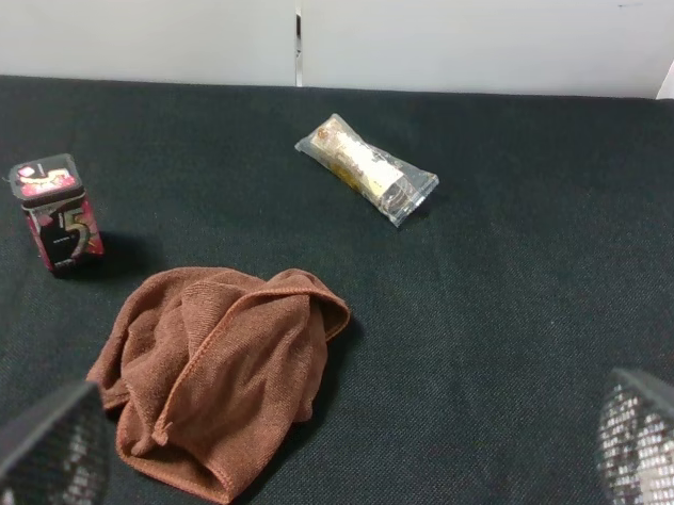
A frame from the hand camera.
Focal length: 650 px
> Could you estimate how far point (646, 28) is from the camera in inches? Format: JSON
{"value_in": 26.5}
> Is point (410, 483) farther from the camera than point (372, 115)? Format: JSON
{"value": false}
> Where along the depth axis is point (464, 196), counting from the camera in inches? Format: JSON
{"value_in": 22.6}
